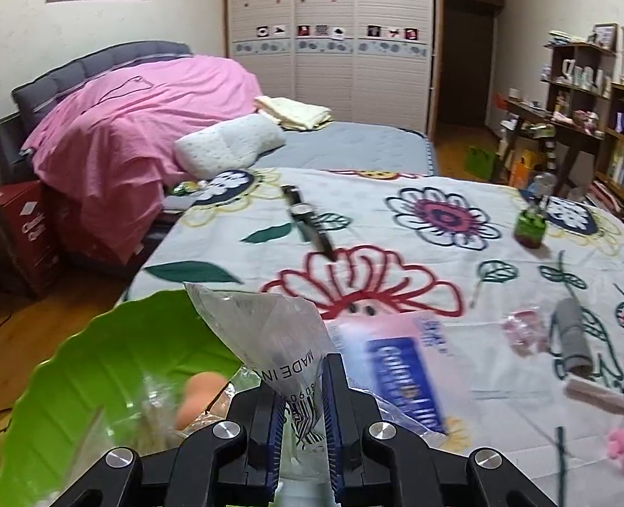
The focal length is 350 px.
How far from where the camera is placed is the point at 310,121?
7.522ft

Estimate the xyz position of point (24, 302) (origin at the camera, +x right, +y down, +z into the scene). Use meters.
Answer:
(-1.428, 0.222, 1.289)

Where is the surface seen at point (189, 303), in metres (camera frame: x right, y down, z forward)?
(-0.092, 0.037, 0.248)

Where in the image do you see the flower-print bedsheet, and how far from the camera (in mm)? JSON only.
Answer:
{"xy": [414, 250], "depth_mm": 375}

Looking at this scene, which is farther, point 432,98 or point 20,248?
point 432,98

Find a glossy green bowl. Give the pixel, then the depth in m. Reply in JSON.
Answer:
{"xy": [85, 387], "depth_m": 0.196}

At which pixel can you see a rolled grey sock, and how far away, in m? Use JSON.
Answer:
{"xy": [572, 341], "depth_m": 0.236}

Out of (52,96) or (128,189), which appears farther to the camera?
(52,96)

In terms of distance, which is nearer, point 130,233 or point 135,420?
point 135,420

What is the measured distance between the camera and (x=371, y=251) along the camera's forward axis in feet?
1.212

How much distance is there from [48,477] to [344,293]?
0.282m

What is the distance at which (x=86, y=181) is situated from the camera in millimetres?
1202

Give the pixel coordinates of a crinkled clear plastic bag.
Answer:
(269, 341)

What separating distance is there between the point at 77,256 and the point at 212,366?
64.29 inches

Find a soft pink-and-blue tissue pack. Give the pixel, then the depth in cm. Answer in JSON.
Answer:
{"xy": [406, 370], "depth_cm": 18.6}

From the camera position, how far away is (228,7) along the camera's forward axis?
3.213 metres

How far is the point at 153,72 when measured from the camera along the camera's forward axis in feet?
5.300

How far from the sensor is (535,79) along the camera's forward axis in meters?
2.709

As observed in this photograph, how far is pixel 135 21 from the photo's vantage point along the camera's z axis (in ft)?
6.883

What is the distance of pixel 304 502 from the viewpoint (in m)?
0.162

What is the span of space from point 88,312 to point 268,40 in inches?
133.39

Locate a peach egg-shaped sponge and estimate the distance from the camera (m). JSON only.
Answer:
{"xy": [197, 394], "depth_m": 0.185}

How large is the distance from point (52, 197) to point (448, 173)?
282.0 centimetres
